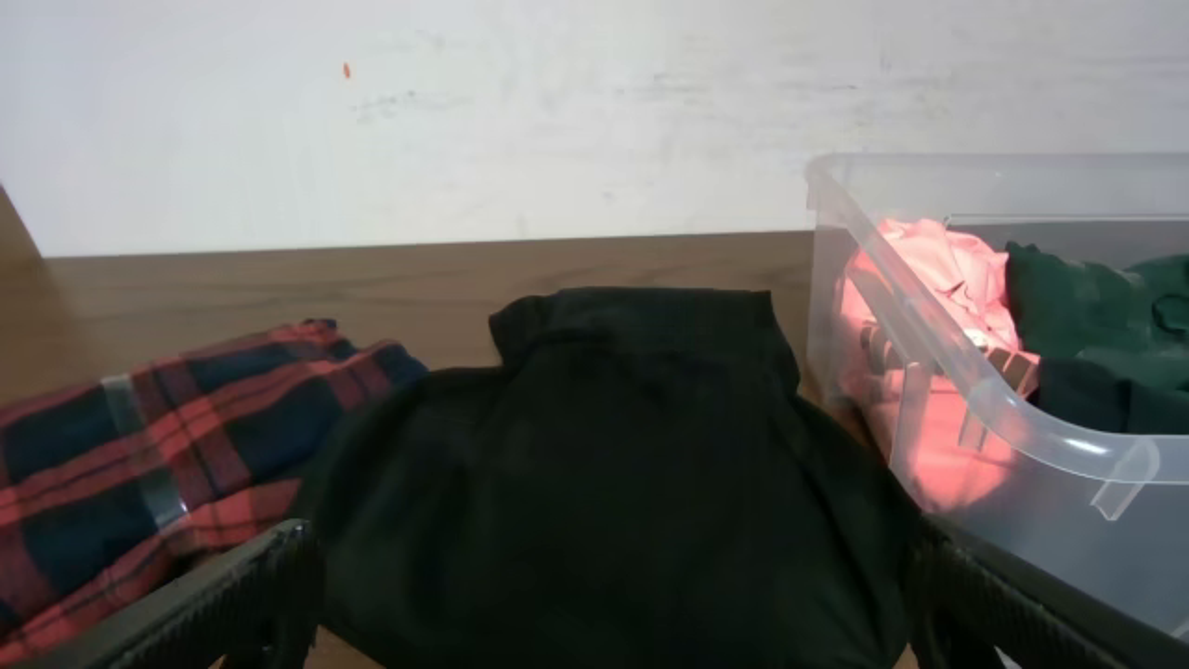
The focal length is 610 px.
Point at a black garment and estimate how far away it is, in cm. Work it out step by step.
Pixel: (591, 508)
Endpoints: (309, 477), (890, 477)
Size in pixels = 890 - 309 = 581 px
Physical size ≈ 25.5 cm
Depth = focal length · physical size / size in pixels = 610 · 25.5 / 581 = 26.8 cm
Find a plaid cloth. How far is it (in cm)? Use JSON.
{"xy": [151, 456], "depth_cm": 28.1}
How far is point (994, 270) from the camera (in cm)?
38.9
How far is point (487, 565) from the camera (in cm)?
23.1
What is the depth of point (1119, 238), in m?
0.404
